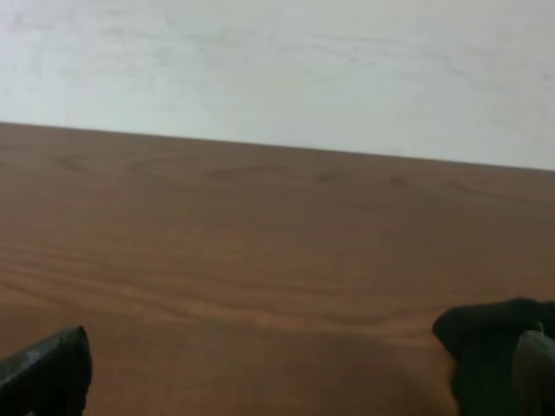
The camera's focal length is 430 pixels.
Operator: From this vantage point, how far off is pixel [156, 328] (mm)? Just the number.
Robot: 324
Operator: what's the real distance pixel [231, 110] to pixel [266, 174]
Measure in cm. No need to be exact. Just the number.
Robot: 12
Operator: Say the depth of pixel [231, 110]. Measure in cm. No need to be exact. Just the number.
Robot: 60
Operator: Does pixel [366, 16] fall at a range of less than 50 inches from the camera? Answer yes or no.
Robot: yes
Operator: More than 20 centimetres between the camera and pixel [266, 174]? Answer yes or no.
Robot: yes
